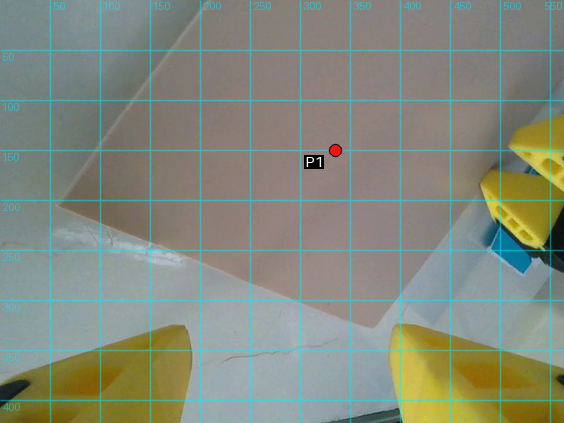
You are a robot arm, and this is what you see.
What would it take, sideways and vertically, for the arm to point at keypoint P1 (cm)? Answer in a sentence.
In the wrist camera view, aligning the jaws with keypoint P1 takes a move of 2.2 cm right and 2.8 cm up.
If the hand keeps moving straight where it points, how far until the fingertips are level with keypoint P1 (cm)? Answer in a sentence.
Depth-wise, along the approach, keypoint P1 lies in front of the fingers by 8.8 cm.
